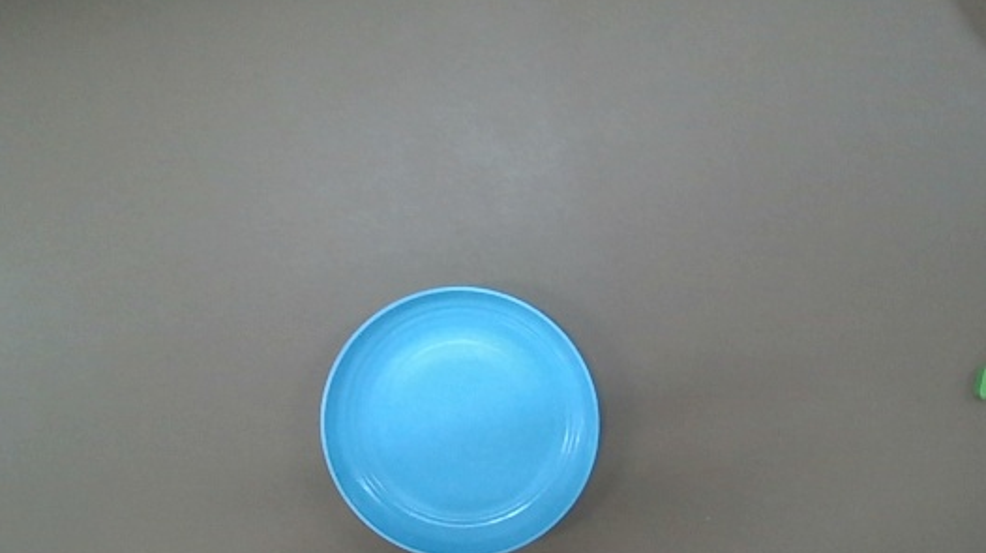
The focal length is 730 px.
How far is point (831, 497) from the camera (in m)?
0.539
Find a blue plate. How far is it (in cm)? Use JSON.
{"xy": [460, 415], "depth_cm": 53.1}
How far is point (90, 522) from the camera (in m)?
0.549
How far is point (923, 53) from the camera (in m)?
0.509
